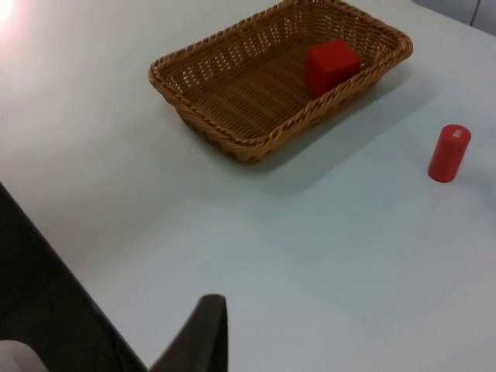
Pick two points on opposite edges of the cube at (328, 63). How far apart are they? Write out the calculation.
True size ≈ 6.9 cm
Endpoints: (304, 79), (352, 49)
Apparent size = √((352 − 304)² + (79 − 49)²) = 57 px
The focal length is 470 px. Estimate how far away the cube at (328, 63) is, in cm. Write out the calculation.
Distance = focal length × true size / apparent size = 470 × 6.9 / 57 = 56.9 cm
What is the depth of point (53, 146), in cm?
56.7
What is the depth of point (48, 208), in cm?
50.4
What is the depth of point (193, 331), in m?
0.10
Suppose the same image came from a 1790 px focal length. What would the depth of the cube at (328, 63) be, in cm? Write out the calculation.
Distance = focal length × true size / apparent size = 1790 × 6.9 / 57 = 216.7 cm
